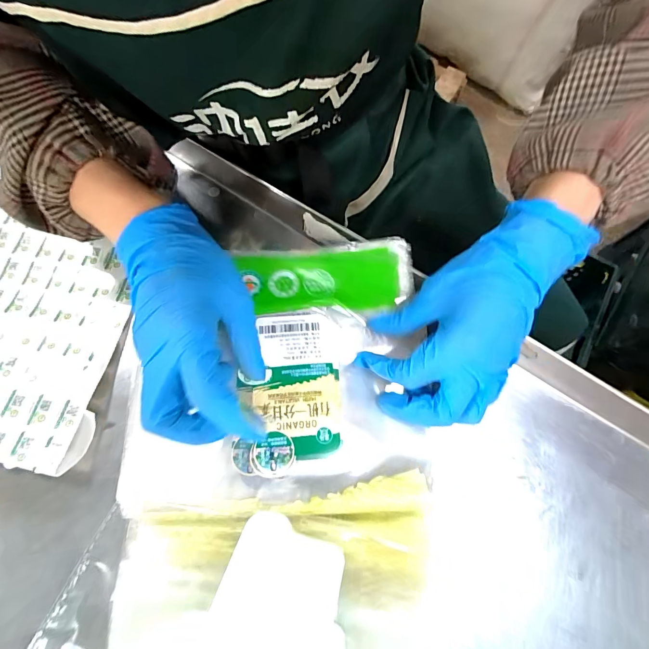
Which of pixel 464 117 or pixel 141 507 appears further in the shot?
pixel 464 117

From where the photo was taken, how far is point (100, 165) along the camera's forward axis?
0.229 m

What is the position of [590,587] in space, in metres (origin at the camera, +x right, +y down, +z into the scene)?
(0.186, 0.184, 0.252)

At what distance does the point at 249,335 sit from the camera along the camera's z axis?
23.9cm

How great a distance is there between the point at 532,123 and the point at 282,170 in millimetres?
196

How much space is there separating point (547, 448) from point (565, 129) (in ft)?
0.764

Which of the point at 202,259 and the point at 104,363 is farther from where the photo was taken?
the point at 104,363

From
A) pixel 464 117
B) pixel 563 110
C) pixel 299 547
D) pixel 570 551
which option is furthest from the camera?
pixel 464 117

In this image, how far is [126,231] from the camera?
0.740 ft

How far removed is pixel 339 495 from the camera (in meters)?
0.238

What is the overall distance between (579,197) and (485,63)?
65.78 inches

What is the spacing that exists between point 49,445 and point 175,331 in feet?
0.499

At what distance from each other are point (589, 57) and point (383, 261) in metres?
0.177

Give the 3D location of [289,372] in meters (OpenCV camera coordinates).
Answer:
(-0.026, 0.036, 0.268)

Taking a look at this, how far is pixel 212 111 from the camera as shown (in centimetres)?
25.3

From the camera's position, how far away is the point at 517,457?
283mm

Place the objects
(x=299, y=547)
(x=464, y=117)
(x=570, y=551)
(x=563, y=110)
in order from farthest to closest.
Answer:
(x=464, y=117)
(x=570, y=551)
(x=563, y=110)
(x=299, y=547)

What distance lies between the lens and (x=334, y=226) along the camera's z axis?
0.306 metres

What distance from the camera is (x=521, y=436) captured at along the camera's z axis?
289mm

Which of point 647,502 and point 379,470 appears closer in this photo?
point 379,470

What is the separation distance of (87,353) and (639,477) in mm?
446

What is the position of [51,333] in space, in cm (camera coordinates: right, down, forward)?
(-22.2, 0.8, 29.2)

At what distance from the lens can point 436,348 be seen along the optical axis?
0.228 meters
